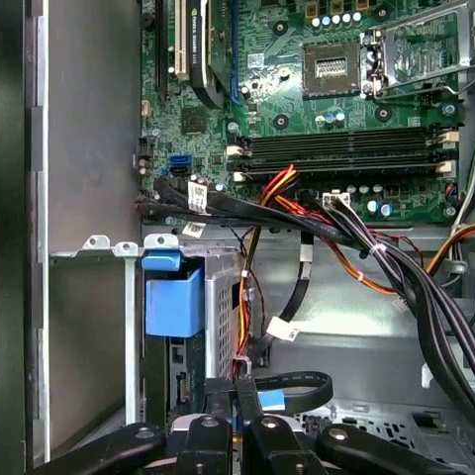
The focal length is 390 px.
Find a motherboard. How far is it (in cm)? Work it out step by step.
Position in the image: (337, 89)
Edge pixels: (141, 112), (461, 112)
Size in pixels = 461 - 141 = 320 px
True size: about 24.2 cm
Distance from the camera = focal length * true size / size in pixels = 390 * 24.2 / 320 = 29.5 cm
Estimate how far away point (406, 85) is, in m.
0.281
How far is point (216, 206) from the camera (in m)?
0.246
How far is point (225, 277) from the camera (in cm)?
22.1
